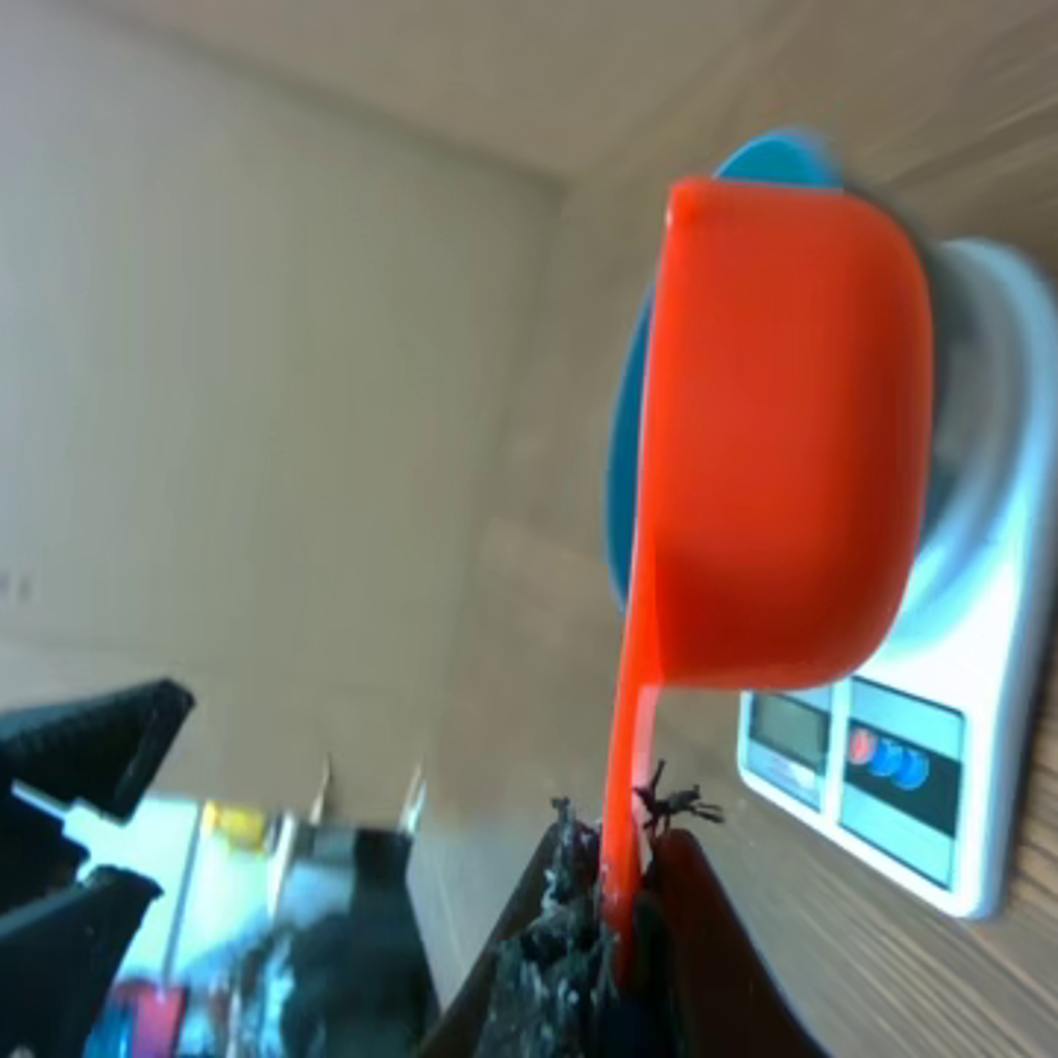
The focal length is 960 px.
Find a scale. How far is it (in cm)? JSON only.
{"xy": [886, 753], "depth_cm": 32.4}
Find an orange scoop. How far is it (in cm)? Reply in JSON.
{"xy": [789, 312], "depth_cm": 9.4}
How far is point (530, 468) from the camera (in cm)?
93.3
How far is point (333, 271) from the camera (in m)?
0.98
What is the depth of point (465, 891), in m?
0.82
